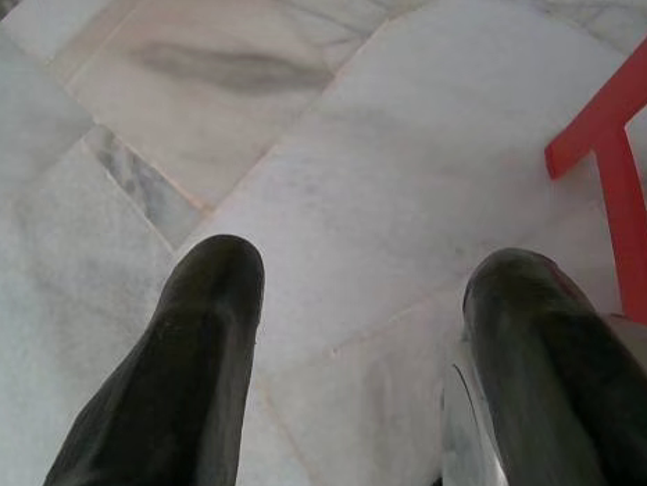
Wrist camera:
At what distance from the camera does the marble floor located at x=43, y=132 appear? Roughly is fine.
Approximately 70 cm
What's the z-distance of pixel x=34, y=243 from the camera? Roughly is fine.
Approximately 64 cm
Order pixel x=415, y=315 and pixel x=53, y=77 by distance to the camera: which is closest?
Pixel x=415, y=315
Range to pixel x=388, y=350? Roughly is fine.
Approximately 56 cm
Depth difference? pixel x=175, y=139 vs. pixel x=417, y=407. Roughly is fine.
Approximately 14 cm
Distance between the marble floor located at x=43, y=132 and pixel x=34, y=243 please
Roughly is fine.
Approximately 15 cm
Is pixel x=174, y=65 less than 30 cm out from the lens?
Nope
